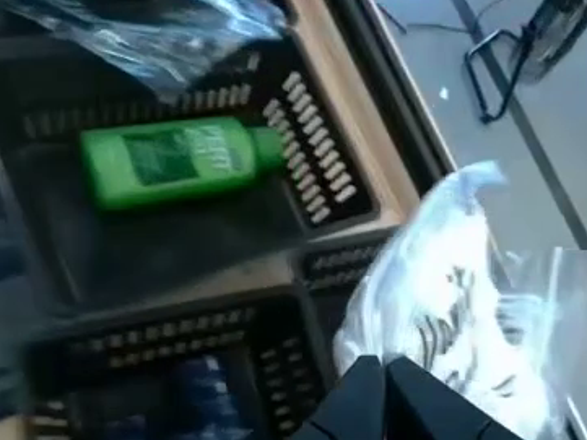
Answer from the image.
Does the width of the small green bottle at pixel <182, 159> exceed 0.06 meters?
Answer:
nope
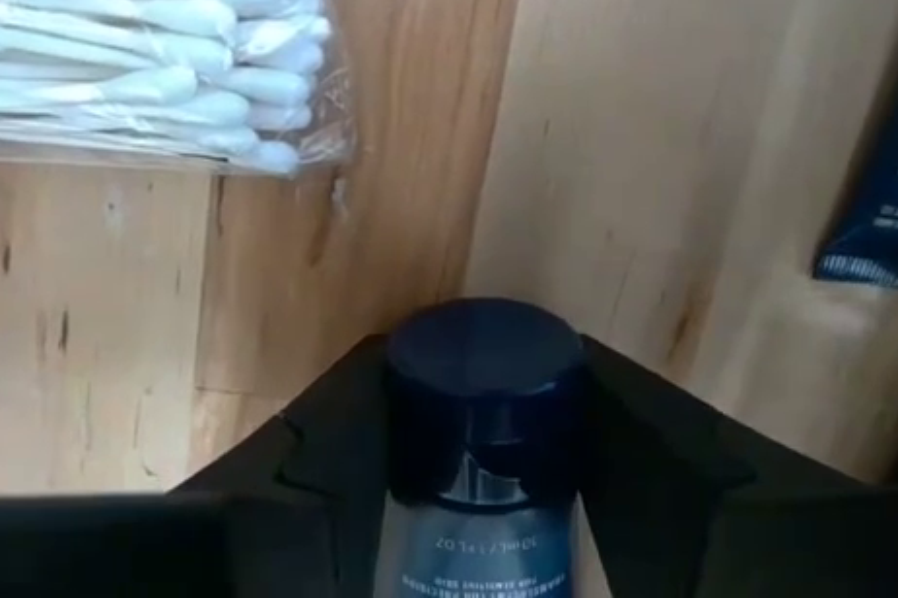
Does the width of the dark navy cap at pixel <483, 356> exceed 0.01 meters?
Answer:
yep
